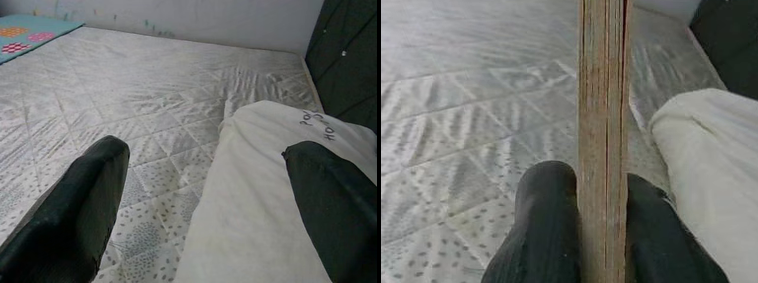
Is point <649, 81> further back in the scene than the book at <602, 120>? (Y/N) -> Y.
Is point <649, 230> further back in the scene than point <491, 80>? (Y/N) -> N.
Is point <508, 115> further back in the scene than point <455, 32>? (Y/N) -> N.
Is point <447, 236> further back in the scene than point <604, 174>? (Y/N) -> Y.
